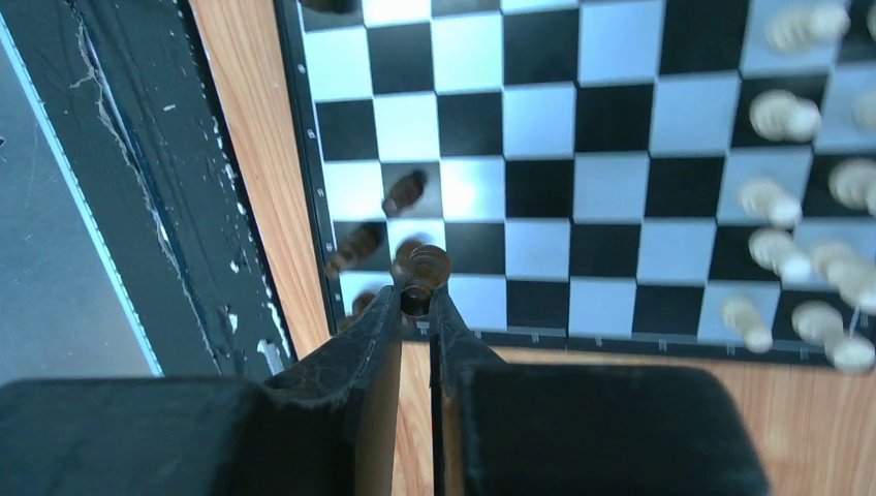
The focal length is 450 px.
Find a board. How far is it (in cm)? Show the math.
Pixel: (561, 105)
Edges: (309, 182), (826, 182)
Size in pixels = 826 - 309 = 517 px
Physical size: about 24.1 cm
Distance from the camera = focal length * physical size / size in pixels = 450 * 24.1 / 517 = 21.0 cm
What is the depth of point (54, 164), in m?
0.294
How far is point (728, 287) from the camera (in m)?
0.211
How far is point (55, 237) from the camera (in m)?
0.318
